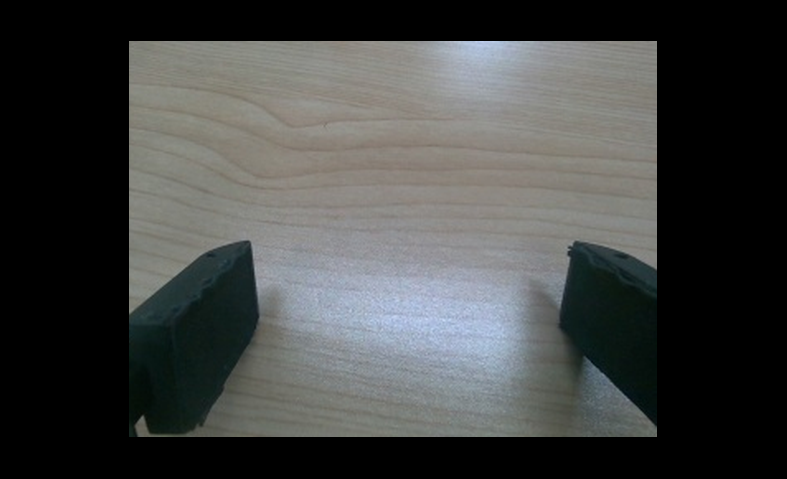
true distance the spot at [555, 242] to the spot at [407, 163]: 6 centimetres.
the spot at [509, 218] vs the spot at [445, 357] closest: The spot at [445, 357].
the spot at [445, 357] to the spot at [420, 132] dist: 8 centimetres.
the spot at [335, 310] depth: 10 centimetres.
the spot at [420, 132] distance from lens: 13 centimetres.
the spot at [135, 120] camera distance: 13 centimetres.
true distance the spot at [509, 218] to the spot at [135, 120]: 14 centimetres.
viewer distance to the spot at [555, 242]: 12 centimetres.
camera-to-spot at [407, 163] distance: 13 centimetres.
